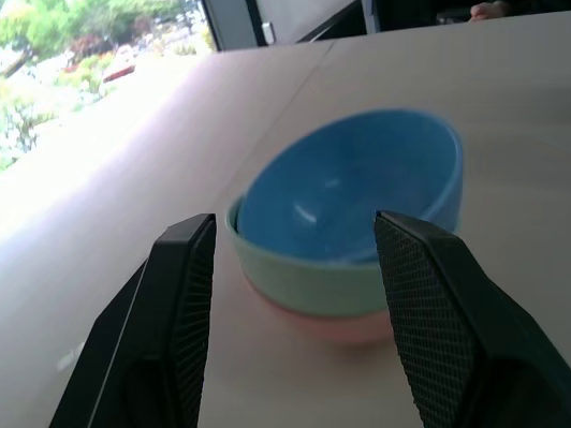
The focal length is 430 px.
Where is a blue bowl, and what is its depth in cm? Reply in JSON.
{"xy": [310, 208], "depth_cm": 27.5}
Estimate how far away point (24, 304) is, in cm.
35.0
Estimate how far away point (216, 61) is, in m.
0.741
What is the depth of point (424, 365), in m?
0.073
